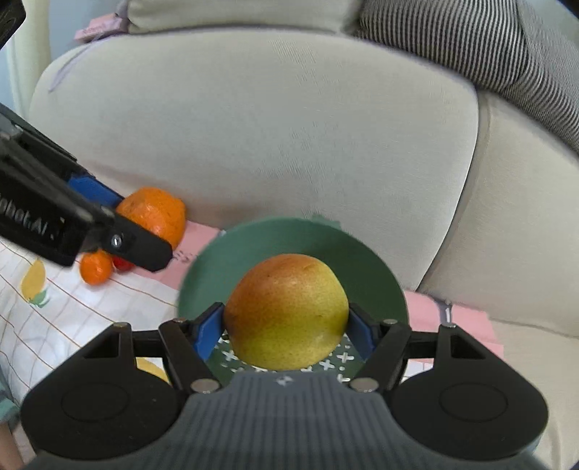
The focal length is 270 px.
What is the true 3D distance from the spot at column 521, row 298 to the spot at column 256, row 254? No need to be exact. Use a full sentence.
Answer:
The estimated distance from the spot at column 256, row 254 to the spot at column 521, row 298 is 419mm.
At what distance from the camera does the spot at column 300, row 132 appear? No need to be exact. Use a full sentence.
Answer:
The spot at column 300, row 132 is at a depth of 303mm.
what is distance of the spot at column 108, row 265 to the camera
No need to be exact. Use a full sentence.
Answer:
The distance from the camera to the spot at column 108, row 265 is 279mm.
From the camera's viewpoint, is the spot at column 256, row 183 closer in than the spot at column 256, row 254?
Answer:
No.
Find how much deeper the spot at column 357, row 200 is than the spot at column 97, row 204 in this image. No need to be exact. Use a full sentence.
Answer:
The depth offset of the spot at column 357, row 200 relative to the spot at column 97, row 204 is 235mm.
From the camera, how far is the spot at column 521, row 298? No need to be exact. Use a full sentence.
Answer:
The camera depth at the spot at column 521, row 298 is 316mm.
